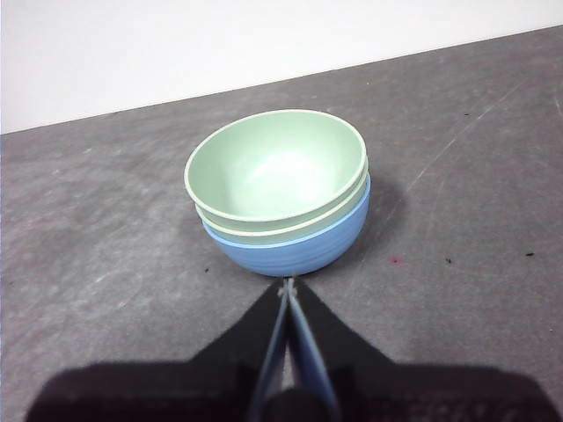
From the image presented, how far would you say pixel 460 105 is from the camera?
49.6 centimetres

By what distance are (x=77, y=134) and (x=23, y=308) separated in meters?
0.500

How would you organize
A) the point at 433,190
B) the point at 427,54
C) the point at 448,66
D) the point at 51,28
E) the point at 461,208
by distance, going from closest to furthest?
the point at 461,208 < the point at 433,190 < the point at 448,66 < the point at 427,54 < the point at 51,28

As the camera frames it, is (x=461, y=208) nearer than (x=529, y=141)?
Yes

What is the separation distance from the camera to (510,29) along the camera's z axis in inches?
25.39

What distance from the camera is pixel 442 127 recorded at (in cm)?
46.0

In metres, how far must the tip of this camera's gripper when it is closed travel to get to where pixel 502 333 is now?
0.176

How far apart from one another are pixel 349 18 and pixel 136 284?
1.816 ft

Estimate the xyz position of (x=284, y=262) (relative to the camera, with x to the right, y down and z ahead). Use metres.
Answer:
(-0.003, 0.037, 0.276)

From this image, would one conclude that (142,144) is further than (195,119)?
No

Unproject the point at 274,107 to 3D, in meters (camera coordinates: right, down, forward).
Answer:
(-0.023, -0.166, 0.642)

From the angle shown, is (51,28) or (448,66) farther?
(51,28)

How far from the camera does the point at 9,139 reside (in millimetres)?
860

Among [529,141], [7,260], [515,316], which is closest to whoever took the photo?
[515,316]

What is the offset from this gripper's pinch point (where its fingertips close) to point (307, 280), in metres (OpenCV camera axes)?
(0.014, 0.026, 0.187)

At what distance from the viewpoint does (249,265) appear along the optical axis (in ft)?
0.949

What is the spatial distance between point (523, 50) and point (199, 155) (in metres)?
0.532

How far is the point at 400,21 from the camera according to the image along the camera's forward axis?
0.661 meters

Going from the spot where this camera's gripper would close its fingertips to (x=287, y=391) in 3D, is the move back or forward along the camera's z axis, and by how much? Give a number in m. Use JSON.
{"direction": "back", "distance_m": 0.034}

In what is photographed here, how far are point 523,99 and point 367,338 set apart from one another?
375 millimetres

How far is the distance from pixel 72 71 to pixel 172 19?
24.5 cm

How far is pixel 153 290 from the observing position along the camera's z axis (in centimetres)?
34.0

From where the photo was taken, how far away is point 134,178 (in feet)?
1.767

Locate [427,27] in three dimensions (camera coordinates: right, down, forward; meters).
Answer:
(0.231, -0.302, 0.661)

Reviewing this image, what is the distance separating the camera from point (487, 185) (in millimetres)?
355

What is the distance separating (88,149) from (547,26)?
782 millimetres

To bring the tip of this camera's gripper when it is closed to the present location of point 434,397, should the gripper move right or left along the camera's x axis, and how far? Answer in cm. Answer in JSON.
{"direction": "right", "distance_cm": 1.8}
